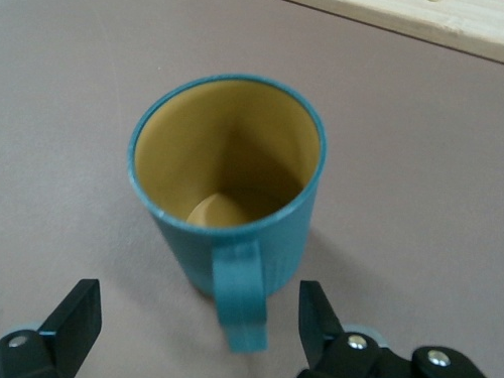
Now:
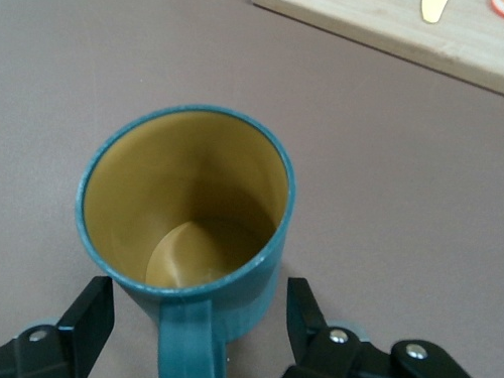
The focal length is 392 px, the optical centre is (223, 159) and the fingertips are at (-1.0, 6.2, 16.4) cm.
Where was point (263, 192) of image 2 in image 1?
[291, 155]
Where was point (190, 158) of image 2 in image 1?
[221, 128]
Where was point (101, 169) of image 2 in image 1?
[145, 134]
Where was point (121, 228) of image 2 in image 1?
[162, 192]
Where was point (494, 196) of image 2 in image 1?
[503, 156]
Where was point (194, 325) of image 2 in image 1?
[245, 263]
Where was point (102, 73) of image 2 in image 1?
[120, 63]
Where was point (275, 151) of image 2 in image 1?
[306, 112]
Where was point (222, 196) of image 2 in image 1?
[249, 164]
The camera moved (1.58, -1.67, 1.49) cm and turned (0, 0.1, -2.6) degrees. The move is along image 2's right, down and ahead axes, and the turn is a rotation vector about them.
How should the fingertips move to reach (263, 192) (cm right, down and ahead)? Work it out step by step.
Same point in image 1: (291, 155)
Lens distortion: small
Without the rotation = (291, 155) rotated by (0, -0.1, 2.6) degrees = (290, 158)
Parallax in y = 158 - 192 = -34 px
Pixels from centre = 158 - 159 = -1 px
Depth = (focal length * move down - pixels from centre * move ahead) / parallax = (392 * (-1.67) - (-1) * 1.49) / (-34) = (-654.64 - (-1.49)) / (-34) = -653.15 / (-34) = 19.2 cm
Right of the camera = (x - centre x) * depth / focal length = (263 - 223) * 19.2 / 392 = 2.0 cm
Down from the camera = (y - centre y) * depth / focal length = (192 - 159) * 19.2 / 392 = 1.6 cm
From the fingertips = (right, down, depth) - fingertips = (2.0, 1.6, 19.2) - (-1.0, 6.2, 16.4) = (3.0, -4.6, 2.8) cm
Between the fingers? no
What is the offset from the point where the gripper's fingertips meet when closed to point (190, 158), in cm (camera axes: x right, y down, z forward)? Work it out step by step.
Same point in image 1: (221, 128)
Lens distortion: small
Without the rotation = (221, 128) rotated by (0, -0.1, 2.6) degrees = (222, 128)
Parallax in x = 222 - 190 = 32 px
Pixels from centre = 222 - 223 = -1 px
Depth = (focal length * move right - pixels from centre * move ahead) / parallax = (392 * 1.58 - (-1) * 1.49) / 32 = (619.36 - (-1.49)) / 32 = 620.85 / 32 = 19.4 cm
Right of the camera = (x - centre x) * depth / focal length = (190 - 223) * 19.4 / 392 = -1.6 cm
Down from the camera = (y - centre y) * depth / focal length = (158 - 159) * 19.4 / 392 = 0.0 cm
From the fingertips = (right, down, depth) - fingertips = (-1.6, 0.0, 19.4) - (-1.0, 6.2, 16.4) = (-0.6, -6.2, 3.0) cm
Between the fingers? no
